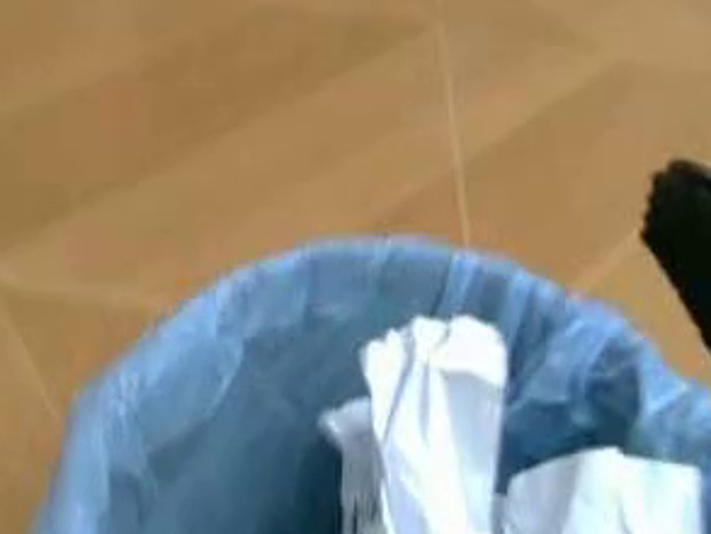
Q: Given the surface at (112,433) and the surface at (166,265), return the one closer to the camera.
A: the surface at (112,433)
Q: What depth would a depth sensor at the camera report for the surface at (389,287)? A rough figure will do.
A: 33 centimetres
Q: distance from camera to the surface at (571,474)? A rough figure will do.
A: 29 centimetres
